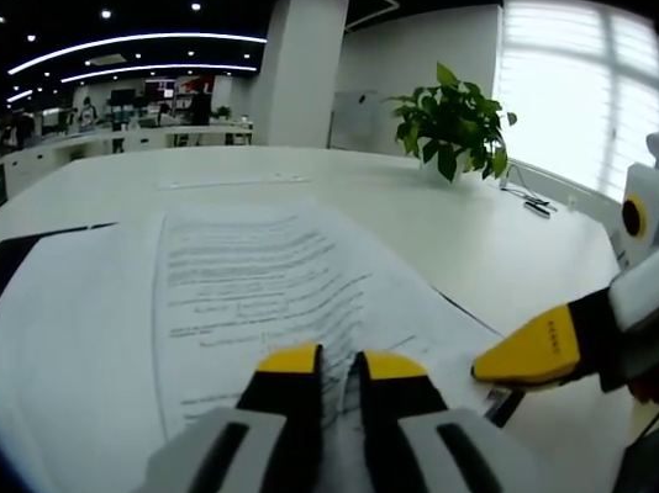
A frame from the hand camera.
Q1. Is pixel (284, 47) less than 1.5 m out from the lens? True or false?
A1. false

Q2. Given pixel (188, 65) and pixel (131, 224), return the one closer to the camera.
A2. pixel (131, 224)

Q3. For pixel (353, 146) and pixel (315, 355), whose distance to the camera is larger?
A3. pixel (353, 146)

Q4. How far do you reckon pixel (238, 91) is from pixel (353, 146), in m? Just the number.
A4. 4.63

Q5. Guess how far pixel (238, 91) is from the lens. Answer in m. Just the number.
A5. 5.80

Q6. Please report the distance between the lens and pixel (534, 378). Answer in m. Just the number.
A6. 0.06

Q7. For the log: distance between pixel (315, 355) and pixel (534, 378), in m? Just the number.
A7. 0.09

